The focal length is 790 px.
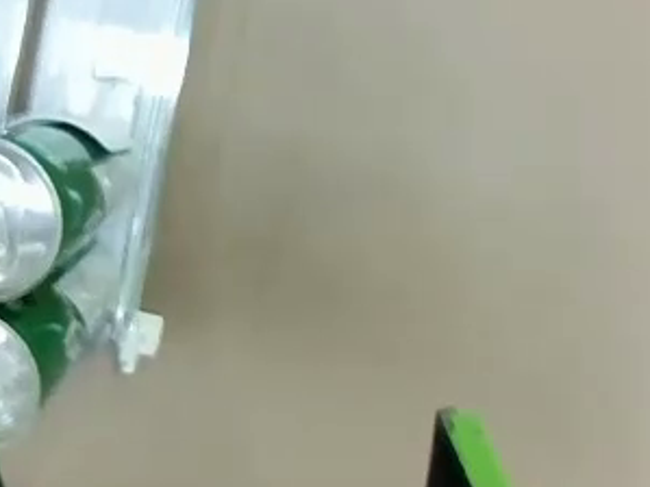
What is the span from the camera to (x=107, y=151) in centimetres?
32.8

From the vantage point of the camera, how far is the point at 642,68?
37.0 cm

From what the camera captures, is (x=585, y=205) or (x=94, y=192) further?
(x=585, y=205)

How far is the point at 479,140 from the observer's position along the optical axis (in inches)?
14.68

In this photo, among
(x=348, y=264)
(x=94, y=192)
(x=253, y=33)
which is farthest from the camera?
(x=348, y=264)

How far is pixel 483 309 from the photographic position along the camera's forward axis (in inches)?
15.40

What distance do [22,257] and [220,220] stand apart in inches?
5.98

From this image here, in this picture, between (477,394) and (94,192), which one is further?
(477,394)

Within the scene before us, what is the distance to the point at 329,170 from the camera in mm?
372

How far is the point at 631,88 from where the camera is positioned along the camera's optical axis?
1.220 feet

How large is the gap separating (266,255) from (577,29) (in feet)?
0.62

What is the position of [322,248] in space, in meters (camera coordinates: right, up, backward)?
(-0.001, -0.003, -0.380)

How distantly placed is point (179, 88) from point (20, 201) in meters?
0.14

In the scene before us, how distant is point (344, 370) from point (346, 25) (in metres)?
0.17

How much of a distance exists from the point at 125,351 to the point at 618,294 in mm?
251

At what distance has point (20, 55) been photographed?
346mm

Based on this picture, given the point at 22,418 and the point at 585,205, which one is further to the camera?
the point at 585,205

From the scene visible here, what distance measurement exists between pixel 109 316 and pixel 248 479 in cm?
11.7

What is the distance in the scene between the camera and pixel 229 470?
1.325 ft

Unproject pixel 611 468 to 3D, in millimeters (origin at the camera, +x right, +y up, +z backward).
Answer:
(163, -127, -416)

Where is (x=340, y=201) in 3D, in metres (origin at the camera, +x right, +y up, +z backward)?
(0.007, 0.020, -0.376)

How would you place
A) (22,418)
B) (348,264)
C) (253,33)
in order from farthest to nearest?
(348,264) → (253,33) → (22,418)

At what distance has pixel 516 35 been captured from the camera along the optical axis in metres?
0.36
